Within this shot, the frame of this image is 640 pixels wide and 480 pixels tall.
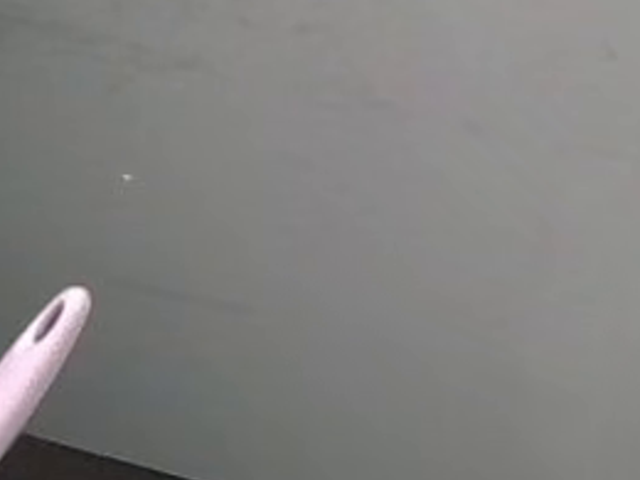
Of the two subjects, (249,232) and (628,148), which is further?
(249,232)

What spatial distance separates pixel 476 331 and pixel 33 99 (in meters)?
0.393

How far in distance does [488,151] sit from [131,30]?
285 millimetres

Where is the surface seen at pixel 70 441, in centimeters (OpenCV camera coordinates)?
(-21.5, 17.6, 87.5)

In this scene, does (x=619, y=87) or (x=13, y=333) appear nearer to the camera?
(x=619, y=87)

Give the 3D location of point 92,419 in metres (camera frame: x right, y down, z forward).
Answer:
(-0.194, 0.155, 0.862)

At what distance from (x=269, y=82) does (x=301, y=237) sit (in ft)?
0.395

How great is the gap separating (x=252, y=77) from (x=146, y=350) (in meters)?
0.252

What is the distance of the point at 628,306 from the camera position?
2.257 ft

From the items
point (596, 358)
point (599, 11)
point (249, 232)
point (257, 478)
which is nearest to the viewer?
point (599, 11)

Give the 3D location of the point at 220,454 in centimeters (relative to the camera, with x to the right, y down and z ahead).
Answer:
(-8.2, 18.0, 83.2)

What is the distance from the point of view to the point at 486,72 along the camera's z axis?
2.202 feet

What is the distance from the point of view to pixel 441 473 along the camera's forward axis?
775 millimetres

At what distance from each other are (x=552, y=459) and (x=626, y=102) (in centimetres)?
28.3

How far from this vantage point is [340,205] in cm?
73.5

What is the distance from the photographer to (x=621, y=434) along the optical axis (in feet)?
2.358

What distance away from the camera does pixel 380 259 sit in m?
0.737

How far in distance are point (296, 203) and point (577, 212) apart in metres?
0.211

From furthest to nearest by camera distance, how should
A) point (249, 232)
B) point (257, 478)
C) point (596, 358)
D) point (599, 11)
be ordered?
point (257, 478), point (249, 232), point (596, 358), point (599, 11)

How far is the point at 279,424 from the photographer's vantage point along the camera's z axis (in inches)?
31.72

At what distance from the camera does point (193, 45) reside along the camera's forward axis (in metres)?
0.735

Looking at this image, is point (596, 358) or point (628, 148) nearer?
point (628, 148)

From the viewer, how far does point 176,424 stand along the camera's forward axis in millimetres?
837
